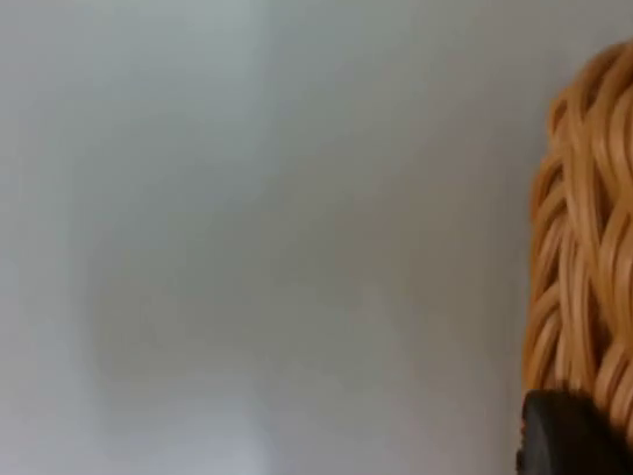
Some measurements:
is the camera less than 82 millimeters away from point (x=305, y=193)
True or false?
False.
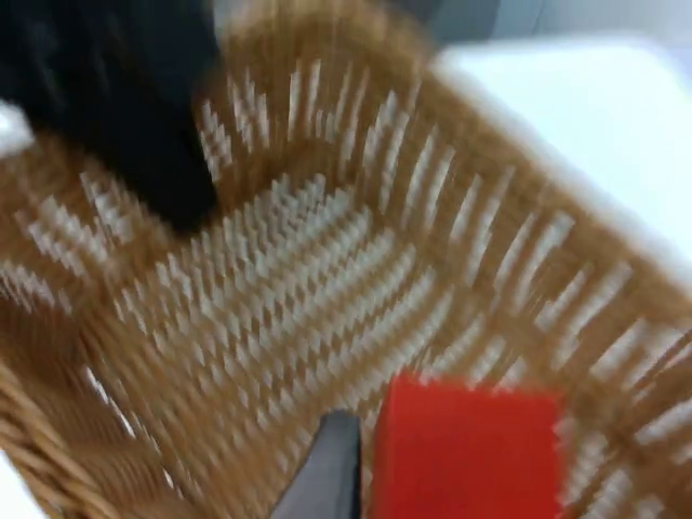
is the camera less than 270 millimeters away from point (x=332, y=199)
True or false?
False.
